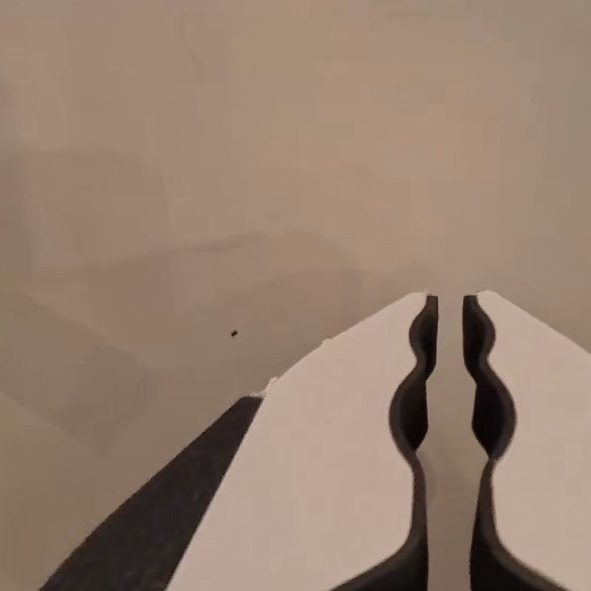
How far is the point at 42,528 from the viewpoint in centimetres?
18.5

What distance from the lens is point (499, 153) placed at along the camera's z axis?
0.666ft

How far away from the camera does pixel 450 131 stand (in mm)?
210

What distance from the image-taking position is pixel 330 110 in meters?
0.222

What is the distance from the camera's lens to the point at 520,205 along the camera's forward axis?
194mm

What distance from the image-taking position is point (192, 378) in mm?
194
